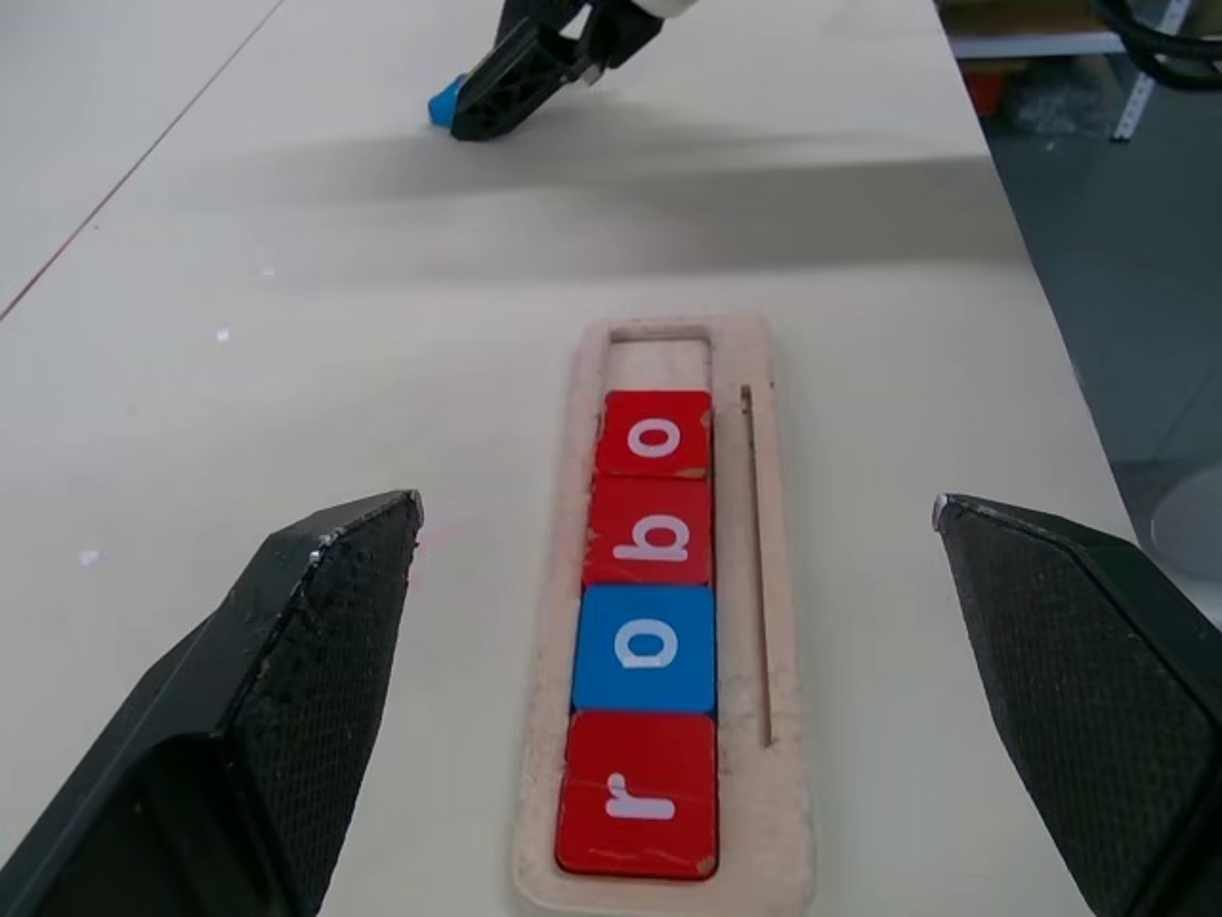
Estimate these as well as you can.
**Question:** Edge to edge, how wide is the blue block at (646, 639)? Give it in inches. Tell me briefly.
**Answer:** Looks like 1.2 in.

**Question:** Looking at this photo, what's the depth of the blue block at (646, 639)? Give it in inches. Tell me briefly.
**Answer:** Maybe 6.6 in.

